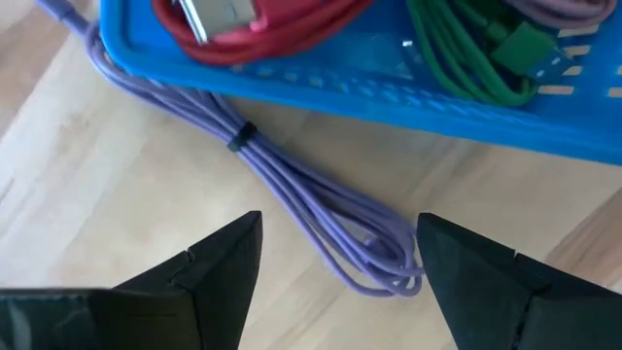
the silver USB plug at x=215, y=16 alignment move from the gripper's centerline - 1.3 inches left, 2.6 inches up
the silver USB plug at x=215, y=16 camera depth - 2.8 inches
